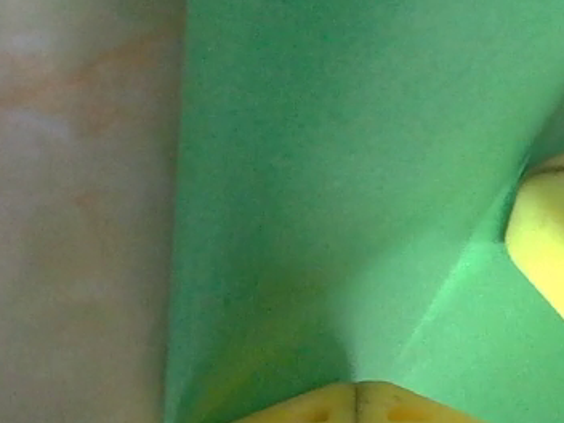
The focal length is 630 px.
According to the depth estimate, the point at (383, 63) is 0.07 m from the camera.
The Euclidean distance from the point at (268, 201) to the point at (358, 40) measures 0.02 m.
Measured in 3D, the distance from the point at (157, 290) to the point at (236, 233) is 0.01 m.
